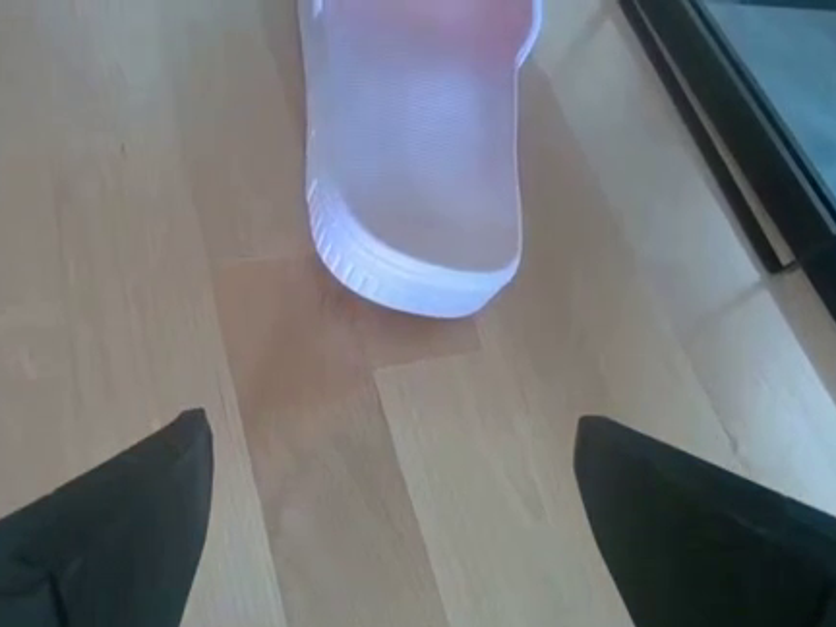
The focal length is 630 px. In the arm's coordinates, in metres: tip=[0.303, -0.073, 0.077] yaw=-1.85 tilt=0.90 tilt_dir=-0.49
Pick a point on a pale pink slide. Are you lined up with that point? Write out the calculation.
Pale pink slide: at (413, 60)
Spot straight below the gripper: (302, 556)
Gap right in the picture ≈ 0.035 m
Gap up in the picture ≈ 0.197 m
Picture right, in the arm's axes = (cos(yaw), sin(yaw)) = (cos(-1.85), sin(-1.85)) = (-0.276, -0.961)
Picture up, in the arm's axes = (-sin(yaw), cos(yaw)) = (0.961, -0.276)
Move = gap right · picture right + gap up · picture up = 0.035 · (-0.276, -0.961) + 0.197 · (0.961, -0.276) = (0.180, -0.088) m
Goal = tip + move = (0.303, -0.073) + (0.180, -0.088) = (0.483, -0.161) m
Distance to move = √(0.180² + (-0.088)²) = 0.200 m
Lined up (within 0.02 m)? 0.200 ≥ 0.02, so no
